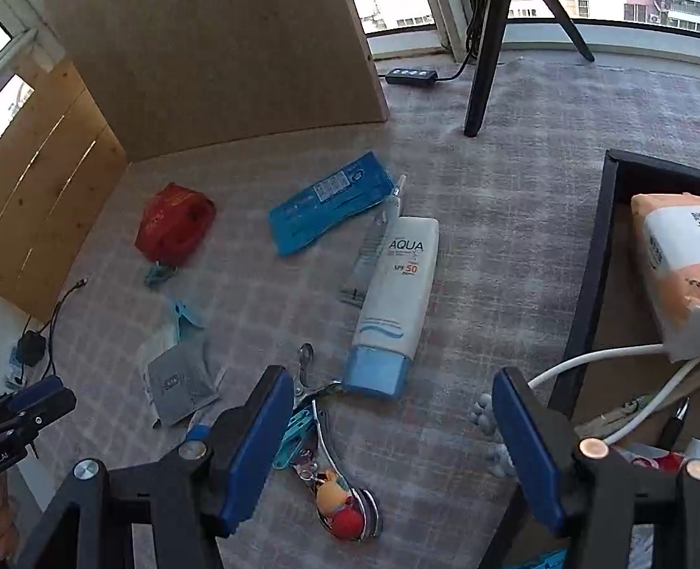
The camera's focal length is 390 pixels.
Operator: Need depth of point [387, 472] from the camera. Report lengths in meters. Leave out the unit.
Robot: 0.243
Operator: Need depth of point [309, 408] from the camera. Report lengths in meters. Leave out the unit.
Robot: 0.275
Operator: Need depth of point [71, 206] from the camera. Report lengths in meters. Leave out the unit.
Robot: 0.592
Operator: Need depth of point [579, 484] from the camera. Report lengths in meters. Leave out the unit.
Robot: 0.063
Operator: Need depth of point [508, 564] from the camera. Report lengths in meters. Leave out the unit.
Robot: 0.178
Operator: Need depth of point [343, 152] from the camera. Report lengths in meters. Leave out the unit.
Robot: 0.404
